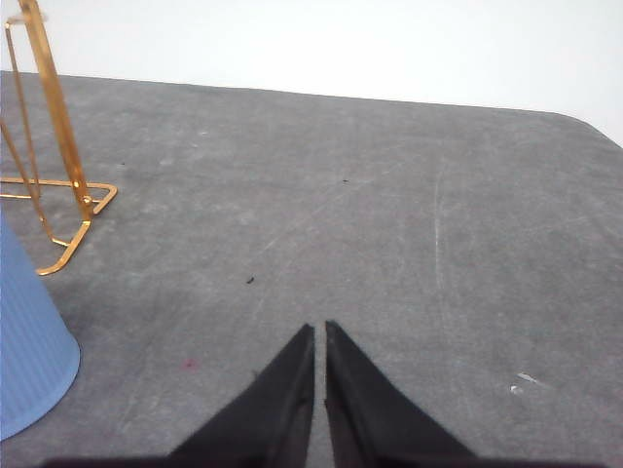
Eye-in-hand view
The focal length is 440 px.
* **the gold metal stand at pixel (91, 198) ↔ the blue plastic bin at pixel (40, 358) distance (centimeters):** 21.0
